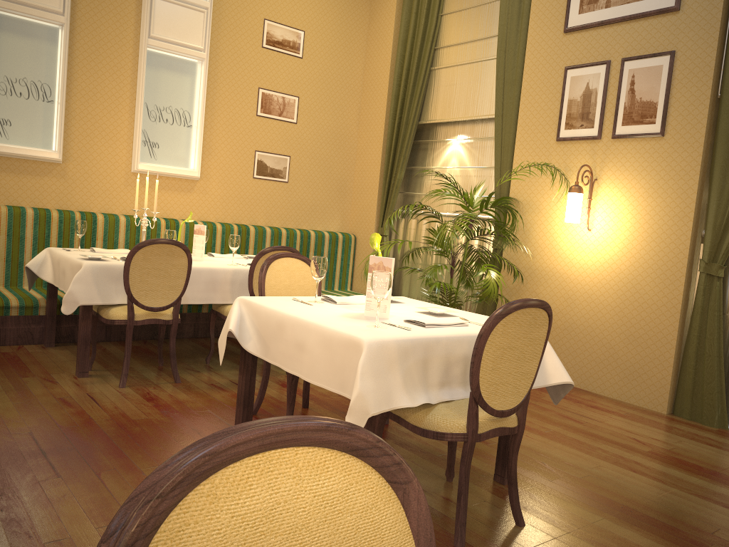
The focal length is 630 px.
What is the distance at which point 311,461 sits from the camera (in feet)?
2.34

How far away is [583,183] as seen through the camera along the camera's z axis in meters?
4.94

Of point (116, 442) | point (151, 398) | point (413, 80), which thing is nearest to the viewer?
point (116, 442)

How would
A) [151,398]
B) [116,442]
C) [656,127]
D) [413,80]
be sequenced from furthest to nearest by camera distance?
[413,80] → [656,127] → [151,398] → [116,442]

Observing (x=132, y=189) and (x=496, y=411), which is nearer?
(x=496, y=411)

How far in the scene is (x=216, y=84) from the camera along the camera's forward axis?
6330 mm

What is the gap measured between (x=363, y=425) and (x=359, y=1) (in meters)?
6.24

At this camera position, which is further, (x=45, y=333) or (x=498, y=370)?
(x=45, y=333)

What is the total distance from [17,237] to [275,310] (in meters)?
3.50

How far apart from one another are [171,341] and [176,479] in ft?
12.3

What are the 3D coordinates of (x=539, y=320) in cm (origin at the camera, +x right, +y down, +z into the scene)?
(68, 18, 245)

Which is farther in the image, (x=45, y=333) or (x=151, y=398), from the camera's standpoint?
(x=45, y=333)

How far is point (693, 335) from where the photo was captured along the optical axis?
447cm

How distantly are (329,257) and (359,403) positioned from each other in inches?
200

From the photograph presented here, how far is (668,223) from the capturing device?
181 inches

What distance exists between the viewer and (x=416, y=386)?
246 cm

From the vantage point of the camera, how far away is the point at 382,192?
7103 mm

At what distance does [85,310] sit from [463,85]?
4.22 meters

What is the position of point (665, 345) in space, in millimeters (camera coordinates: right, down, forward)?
(2191, 526, 4599)

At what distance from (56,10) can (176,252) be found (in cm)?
281

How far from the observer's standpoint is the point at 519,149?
5662 mm

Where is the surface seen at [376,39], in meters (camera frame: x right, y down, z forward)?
(0.14, -2.70, 7.28)

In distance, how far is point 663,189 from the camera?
4.64m
